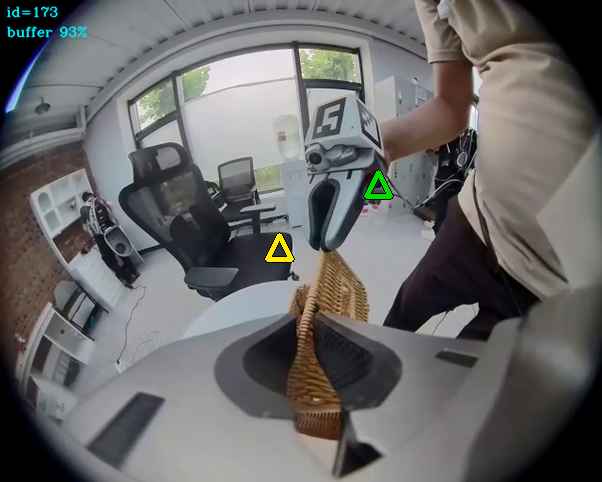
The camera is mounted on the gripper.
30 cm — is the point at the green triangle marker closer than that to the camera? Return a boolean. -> true
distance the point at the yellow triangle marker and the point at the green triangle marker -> approx. 74.4 cm
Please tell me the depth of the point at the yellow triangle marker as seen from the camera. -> approx. 86.2 cm
